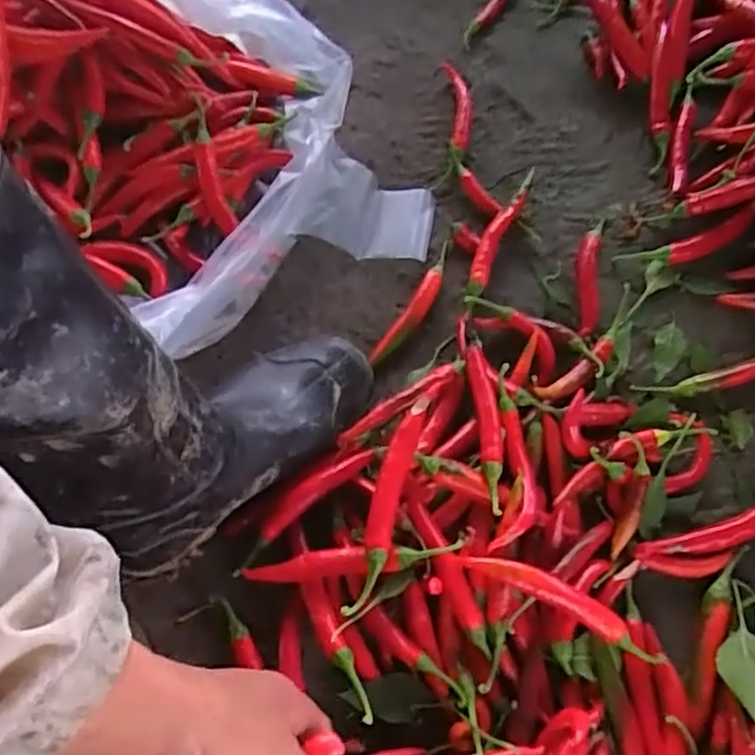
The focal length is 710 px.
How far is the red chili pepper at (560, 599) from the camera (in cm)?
51.3
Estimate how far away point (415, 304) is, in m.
0.62
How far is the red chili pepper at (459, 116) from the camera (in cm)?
71.2
